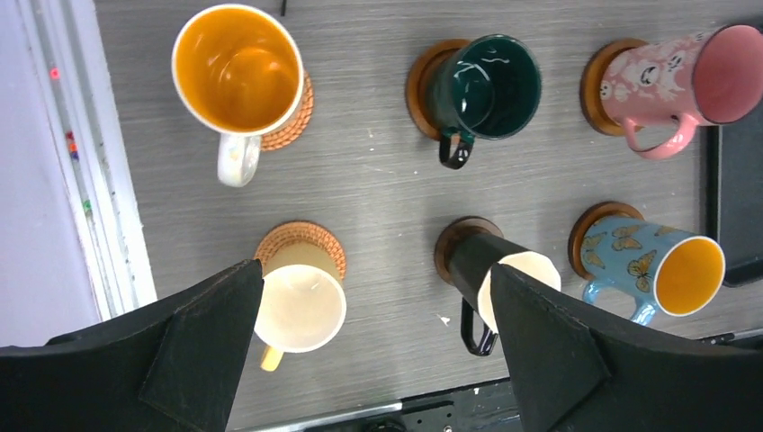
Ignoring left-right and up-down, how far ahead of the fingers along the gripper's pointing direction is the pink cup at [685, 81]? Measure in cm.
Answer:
That'd be 23.0 cm.
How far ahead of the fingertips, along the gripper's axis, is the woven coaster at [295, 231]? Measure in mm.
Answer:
Looks like 177 mm.
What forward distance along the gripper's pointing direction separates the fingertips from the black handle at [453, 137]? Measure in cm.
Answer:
Approximately 21.4 cm.
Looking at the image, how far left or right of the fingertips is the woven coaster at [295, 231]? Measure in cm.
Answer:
9.0 cm left or so.
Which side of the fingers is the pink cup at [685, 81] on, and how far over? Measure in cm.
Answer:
Roughly 27.2 cm right for the pink cup at [685, 81].
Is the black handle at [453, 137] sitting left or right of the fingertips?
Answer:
Right.
